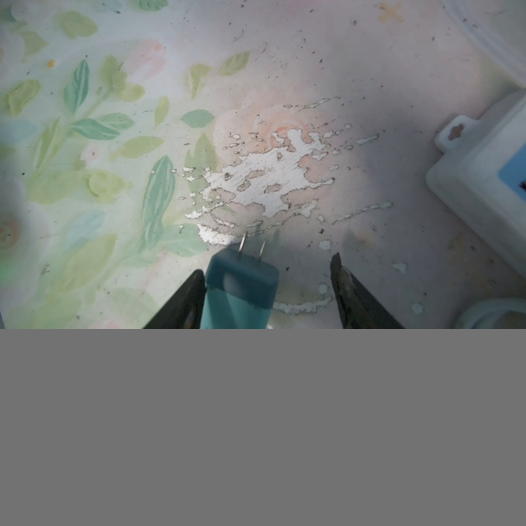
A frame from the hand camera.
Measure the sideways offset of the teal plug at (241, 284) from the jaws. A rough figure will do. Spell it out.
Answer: left: thirteen millimetres
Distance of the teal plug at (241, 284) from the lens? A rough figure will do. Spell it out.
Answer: ninety-nine millimetres
